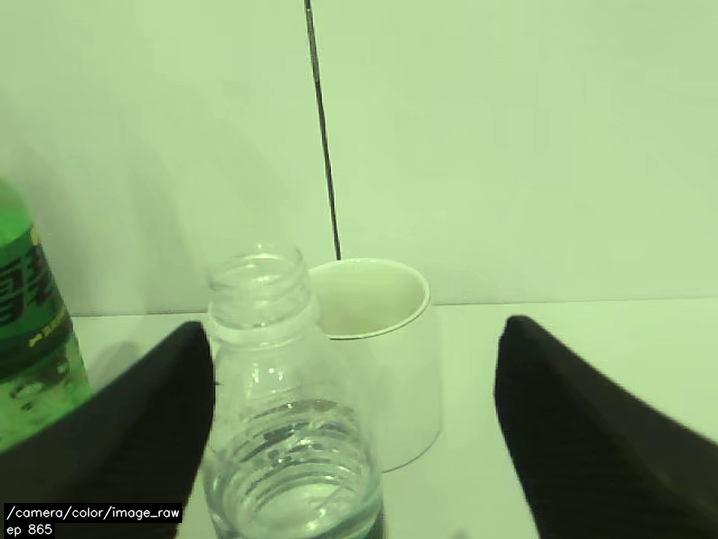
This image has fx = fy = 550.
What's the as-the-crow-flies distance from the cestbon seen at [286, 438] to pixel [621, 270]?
That's roughly 321mm.

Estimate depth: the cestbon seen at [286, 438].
It's roughly 166mm from the lens.

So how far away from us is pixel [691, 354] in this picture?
345mm, roughly.

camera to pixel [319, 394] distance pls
That's 170mm.

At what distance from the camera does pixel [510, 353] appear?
It's roughly 110mm from the lens.

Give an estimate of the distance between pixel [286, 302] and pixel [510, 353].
They're about 61mm apart.

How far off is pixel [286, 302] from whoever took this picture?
Around 145mm.

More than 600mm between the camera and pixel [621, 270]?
No

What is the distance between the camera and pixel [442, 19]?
343mm from the camera.

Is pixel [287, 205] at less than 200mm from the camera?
No

